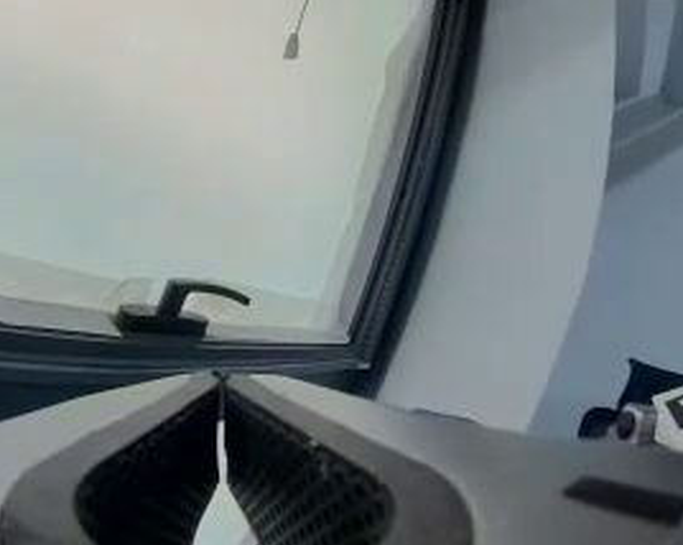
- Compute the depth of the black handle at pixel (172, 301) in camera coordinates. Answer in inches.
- About 16 in.
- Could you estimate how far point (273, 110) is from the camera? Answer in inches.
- The depth is 18 in.
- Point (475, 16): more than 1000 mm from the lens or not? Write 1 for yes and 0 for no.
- 0
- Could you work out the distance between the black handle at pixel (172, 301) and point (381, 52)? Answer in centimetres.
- My estimate is 54 cm.
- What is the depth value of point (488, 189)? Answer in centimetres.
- Around 69 cm.
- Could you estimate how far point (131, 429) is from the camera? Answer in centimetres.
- It's roughly 8 cm from the lens.
